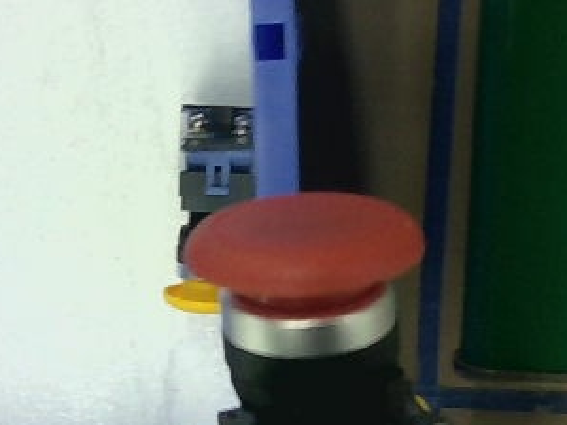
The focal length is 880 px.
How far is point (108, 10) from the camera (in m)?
0.343
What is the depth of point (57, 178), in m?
0.356
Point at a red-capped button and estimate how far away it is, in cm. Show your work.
Pixel: (307, 250)
Edge pixels: (186, 251), (422, 251)
Apparent size = 422 - 186 = 236 px
True size ≈ 4.1 cm
Distance = focal length × true size / apparent size = 880 × 4.1 / 236 = 15.3 cm
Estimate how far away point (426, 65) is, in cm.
36.8
